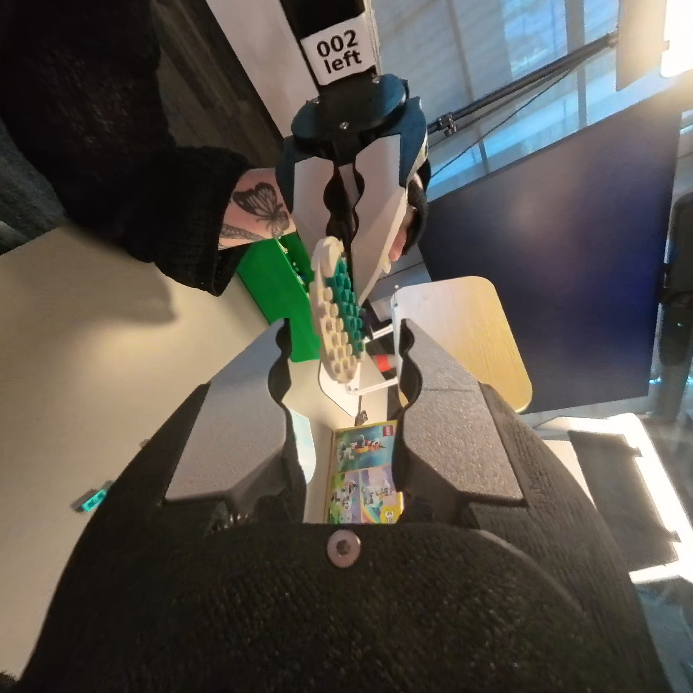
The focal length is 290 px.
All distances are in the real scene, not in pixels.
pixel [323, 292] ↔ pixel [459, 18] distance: 2933 millimeters
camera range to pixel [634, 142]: 1067 millimeters
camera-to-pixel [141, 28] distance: 223 millimeters
